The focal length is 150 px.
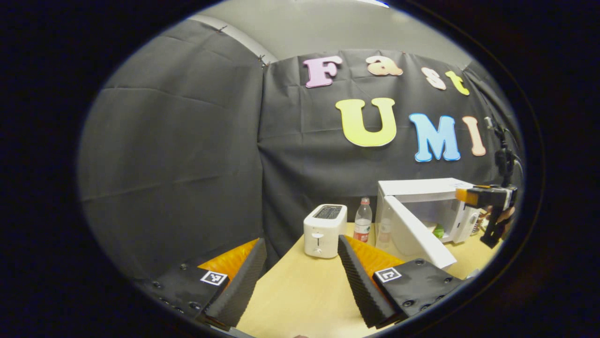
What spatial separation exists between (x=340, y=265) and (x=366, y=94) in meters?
0.988

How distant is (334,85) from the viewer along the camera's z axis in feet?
2.625

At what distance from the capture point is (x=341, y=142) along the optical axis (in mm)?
769

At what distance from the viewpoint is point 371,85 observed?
72.2 cm

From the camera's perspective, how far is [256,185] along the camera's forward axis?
0.825 metres

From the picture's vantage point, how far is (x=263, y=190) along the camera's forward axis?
0.910m

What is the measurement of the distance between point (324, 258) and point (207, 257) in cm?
51.2

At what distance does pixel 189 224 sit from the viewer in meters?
0.442

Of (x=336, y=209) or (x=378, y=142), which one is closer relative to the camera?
(x=336, y=209)

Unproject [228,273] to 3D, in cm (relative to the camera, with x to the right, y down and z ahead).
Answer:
(-5.1, 8.0, 7.2)

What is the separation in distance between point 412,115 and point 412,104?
9.2 cm

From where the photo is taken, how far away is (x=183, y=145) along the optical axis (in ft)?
1.491

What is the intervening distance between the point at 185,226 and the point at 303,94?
1.043 metres

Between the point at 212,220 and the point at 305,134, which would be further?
the point at 305,134

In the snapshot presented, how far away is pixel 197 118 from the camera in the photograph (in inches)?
19.70

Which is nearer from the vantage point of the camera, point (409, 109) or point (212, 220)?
point (212, 220)

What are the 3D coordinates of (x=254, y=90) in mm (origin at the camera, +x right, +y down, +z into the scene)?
(-308, -612, 829)

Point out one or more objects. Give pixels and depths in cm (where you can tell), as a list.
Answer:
- white toaster (324, 225): 44.7 cm
- water bottle (361, 226)
